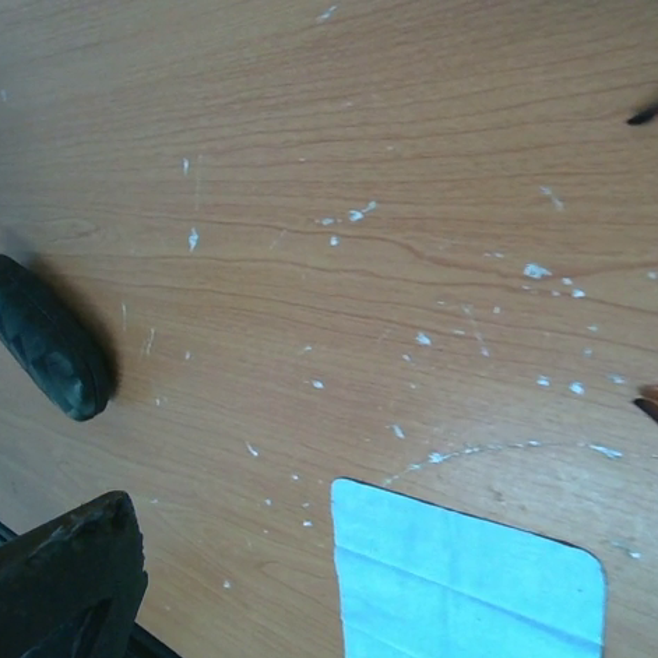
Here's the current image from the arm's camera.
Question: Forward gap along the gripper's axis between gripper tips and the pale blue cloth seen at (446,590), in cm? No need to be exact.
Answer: About 10 cm, forward only.

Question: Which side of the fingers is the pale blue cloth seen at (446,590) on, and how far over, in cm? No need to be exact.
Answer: Close to 2 cm to the right.

